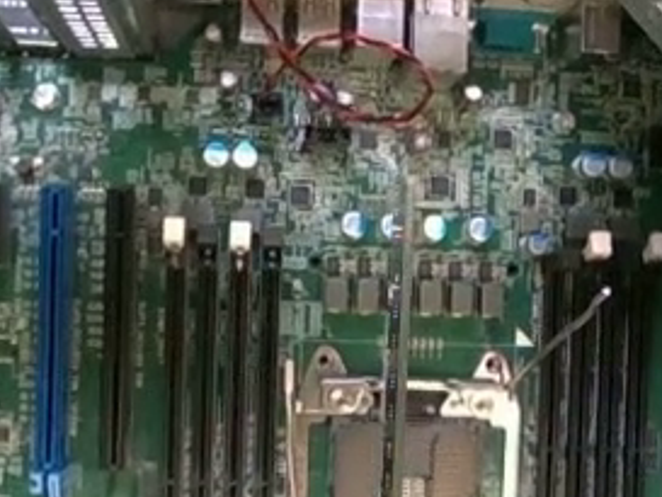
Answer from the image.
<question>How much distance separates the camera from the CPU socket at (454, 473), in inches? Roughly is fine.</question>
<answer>12 in</answer>
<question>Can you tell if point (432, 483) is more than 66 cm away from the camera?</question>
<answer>no</answer>
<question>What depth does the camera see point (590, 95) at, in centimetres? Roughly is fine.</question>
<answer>33 cm</answer>
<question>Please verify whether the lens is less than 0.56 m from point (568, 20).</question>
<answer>yes</answer>
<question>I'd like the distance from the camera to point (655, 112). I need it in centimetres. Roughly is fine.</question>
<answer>33 cm</answer>
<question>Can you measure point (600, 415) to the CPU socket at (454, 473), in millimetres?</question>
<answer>53 mm</answer>
